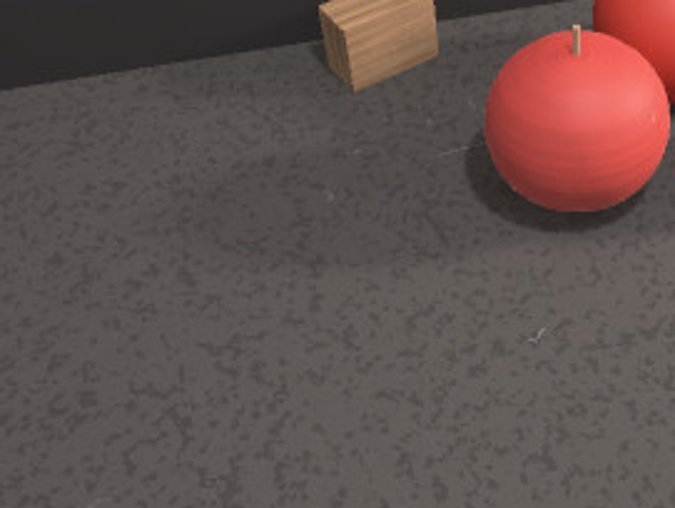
What distance is pixel column 367, row 51 from the camera at (mm)?
Answer: approx. 434mm
What distance is pixel column 178, row 379 from the camera at (mm)?
Answer: approx. 361mm
What distance is the block located at column 379, row 31 from the camera at (mm)?
Answer: approx. 431mm
What distance is pixel column 653, row 93 from the camera at (mm)?
Answer: approx. 354mm
